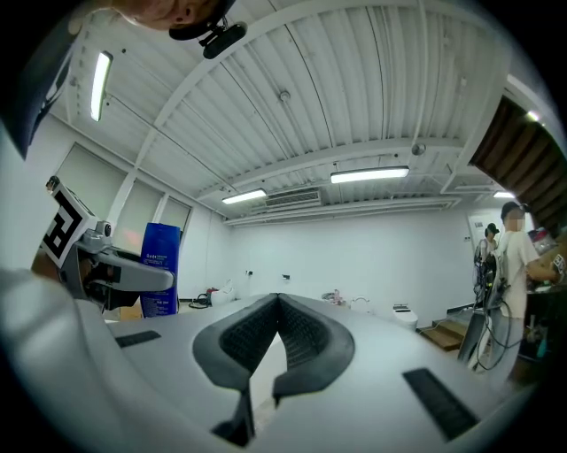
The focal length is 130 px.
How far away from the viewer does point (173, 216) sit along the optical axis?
2879mm

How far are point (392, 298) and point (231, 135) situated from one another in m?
3.901

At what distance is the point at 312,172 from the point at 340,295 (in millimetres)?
2448

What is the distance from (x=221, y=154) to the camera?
6.462ft

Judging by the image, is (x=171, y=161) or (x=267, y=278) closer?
(x=171, y=161)

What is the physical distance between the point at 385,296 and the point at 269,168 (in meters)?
3.187

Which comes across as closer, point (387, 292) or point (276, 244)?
point (387, 292)

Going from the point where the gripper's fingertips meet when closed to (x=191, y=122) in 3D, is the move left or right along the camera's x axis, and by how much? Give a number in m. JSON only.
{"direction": "left", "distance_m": 1.227}

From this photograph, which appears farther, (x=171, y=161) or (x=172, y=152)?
(x=171, y=161)

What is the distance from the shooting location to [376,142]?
137.3 cm

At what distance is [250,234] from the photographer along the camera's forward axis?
13.079 ft

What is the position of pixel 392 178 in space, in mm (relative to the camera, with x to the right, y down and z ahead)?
(2076, -975, 1965)

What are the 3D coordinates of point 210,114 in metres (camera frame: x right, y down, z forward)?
(-0.903, -1.502, 1.290)

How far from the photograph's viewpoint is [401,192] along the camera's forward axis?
2117 mm

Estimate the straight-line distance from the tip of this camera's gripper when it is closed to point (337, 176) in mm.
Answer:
2031

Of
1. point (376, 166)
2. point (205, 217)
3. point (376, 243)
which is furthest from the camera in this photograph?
point (205, 217)

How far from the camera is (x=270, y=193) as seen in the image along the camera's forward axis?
2.650 m

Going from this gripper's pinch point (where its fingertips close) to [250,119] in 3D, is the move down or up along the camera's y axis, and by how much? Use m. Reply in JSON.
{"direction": "up", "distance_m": 1.475}

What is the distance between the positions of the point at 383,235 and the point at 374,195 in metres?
0.902

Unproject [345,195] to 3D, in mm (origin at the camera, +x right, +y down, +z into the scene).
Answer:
(1419, -789, 2736)

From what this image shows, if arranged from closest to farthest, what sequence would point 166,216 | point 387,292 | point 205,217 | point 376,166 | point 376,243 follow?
point 376,166 → point 387,292 → point 376,243 → point 166,216 → point 205,217

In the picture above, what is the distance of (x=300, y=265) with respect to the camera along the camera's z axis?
3018 millimetres

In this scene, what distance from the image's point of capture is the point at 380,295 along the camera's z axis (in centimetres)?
209.2

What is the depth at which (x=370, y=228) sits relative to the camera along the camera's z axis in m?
2.568

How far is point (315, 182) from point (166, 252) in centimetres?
254.9

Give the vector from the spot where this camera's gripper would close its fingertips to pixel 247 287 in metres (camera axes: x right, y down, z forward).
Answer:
(-0.887, 1.503, 3.332)

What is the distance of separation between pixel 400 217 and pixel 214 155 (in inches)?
151.72
